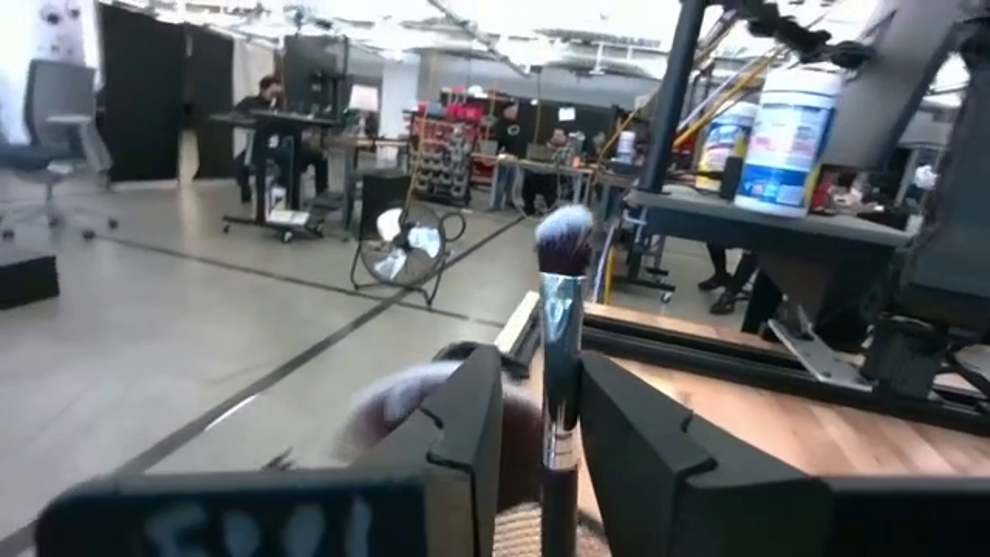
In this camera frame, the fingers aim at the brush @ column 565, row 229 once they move up.
